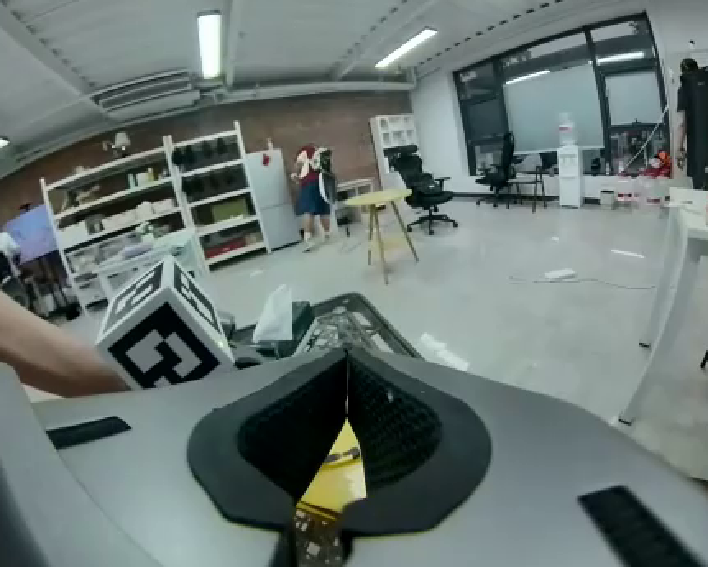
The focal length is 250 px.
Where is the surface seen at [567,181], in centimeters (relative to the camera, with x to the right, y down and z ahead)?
(294.4, -123.0, 258.4)

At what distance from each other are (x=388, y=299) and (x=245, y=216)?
9.187 feet

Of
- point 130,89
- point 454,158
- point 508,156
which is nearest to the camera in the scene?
point 130,89

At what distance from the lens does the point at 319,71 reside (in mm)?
3366

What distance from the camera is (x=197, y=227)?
10.520 ft

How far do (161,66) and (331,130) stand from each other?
2983 millimetres

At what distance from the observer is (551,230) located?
2.279m

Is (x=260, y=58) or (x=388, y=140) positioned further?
(x=388, y=140)

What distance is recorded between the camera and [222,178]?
3060mm

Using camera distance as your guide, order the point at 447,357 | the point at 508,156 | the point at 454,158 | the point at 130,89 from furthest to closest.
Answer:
the point at 454,158
the point at 508,156
the point at 130,89
the point at 447,357

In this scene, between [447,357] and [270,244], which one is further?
[270,244]

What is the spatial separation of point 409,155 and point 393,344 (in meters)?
3.248

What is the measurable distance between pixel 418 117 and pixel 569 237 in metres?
4.178

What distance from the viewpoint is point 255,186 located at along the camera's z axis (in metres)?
3.330

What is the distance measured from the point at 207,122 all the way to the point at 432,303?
4185 mm

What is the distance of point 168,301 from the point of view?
0.410ft

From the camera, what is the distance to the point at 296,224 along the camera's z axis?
12.513ft

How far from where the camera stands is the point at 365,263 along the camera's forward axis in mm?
2621

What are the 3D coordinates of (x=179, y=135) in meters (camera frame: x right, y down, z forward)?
(-2.806, -2.229, 2.955)

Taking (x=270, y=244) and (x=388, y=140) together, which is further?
(x=388, y=140)

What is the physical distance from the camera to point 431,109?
4.232 metres

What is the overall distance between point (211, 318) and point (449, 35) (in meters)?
4.876

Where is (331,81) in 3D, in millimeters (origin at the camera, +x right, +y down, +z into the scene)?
(-395, -3540, 3445)
